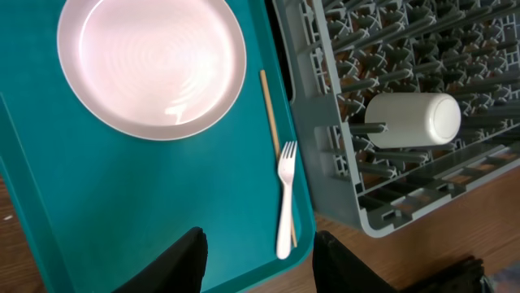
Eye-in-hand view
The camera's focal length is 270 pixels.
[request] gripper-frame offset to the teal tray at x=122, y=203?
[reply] Left 15.3 cm, down 11.2 cm and forward 16.3 cm
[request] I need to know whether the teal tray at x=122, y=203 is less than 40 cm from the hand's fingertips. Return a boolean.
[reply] True
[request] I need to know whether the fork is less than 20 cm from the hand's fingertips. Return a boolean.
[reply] False
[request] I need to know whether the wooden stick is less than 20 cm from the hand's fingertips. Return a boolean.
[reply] False
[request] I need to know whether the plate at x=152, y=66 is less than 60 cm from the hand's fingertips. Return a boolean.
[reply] True
